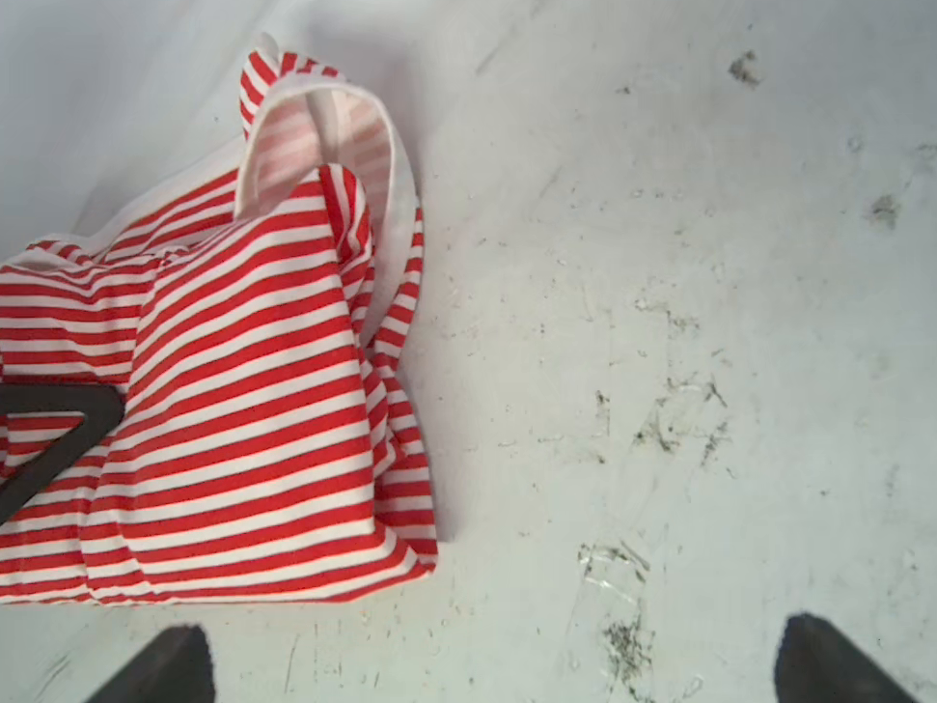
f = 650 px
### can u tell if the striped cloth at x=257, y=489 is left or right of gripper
left

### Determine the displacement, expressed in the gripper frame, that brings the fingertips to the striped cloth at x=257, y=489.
left by 0.079 m, down by 0.076 m and forward by 0.114 m

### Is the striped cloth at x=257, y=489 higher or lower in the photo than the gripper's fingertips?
higher

